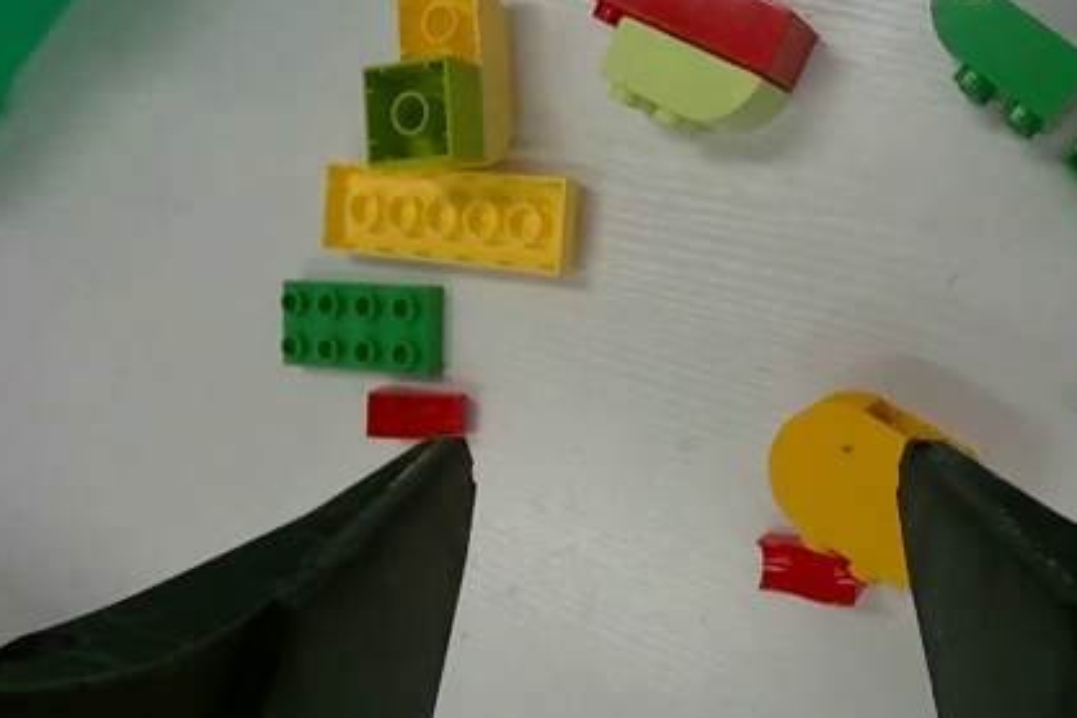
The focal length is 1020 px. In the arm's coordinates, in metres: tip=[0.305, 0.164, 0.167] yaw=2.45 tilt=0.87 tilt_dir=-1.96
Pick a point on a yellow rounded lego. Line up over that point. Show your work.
Yellow rounded lego: pixel (835, 455)
Where the gripper would land: (879, 364)
Gap right in the image ≈ -0.007 m
Gap up in the image ≈ -0.023 m
Image right, in the arm's axes = (cos(yaw), sin(yaw)) = (cos(2.45), sin(2.45)) = (-0.770, 0.638)
Image up, in the arm's axes = (-sin(yaw), cos(yaw)) = (-0.638, -0.770)
Move = gap right × image right + gap up × image up = -0.007 × (-0.770, 0.638) + (-0.023) × (-0.638, -0.770) = (0.020, 0.013) m
Target = tip + move = (0.305, 0.164) + (0.020, 0.013) = (0.325, 0.177) m
Length of the move = √(0.020² + 0.013²) = 0.024 m
Lined up before moving (within 0.02 m)? 0.024 ≥ 0.02, so no
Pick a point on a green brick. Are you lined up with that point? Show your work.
Green brick: pixel (347, 326)
Where the gripper would land: (879, 364)
Gap right in the image ≈ -0.188 m
Gap up in the image ≈ 0.011 m
Image right, in the arm's axes = (cos(yaw), sin(yaw)) = (cos(2.45), sin(2.45)) = (-0.770, 0.638)
Image up, in the arm's axes = (-sin(yaw), cos(yaw)) = (-0.638, -0.770)
Move = gap right × image right + gap up × image up = -0.188 × (-0.770, 0.638) + 0.011 × (-0.638, -0.770) = (0.138, -0.128) m
Target = tip + move = (0.305, 0.164) + (0.138, -0.128) = (0.443, 0.036) m
Length of the move = √(0.138² + (-0.128)²) = 0.188 m
Lined up (within 0.02 m)? 0.188 ≥ 0.02, so no
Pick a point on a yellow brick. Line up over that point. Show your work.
Yellow brick: pixel (450, 218)
Where the gripper would land: (879, 364)
Gap right in the image ≈ -0.145 m
Gap up in the image ≈ 0.048 m
Image right, in the arm's axes = (cos(yaw), sin(yaw)) = (cos(2.45), sin(2.45)) = (-0.770, 0.638)
Image up, in the arm's axes = (-sin(yaw), cos(yaw)) = (-0.638, -0.770)
Move = gap right × image right + gap up × image up = -0.145 × (-0.770, 0.638) + 0.048 × (-0.638, -0.770) = (0.081, -0.129) m
Target = tip + move = (0.305, 0.164) + (0.081, -0.129) = (0.386, 0.035) m
Length of the move = √(0.081² + (-0.129)²) = 0.152 m
Lined up before moving (within 0.02 m)? 0.152 ≥ 0.02, so no
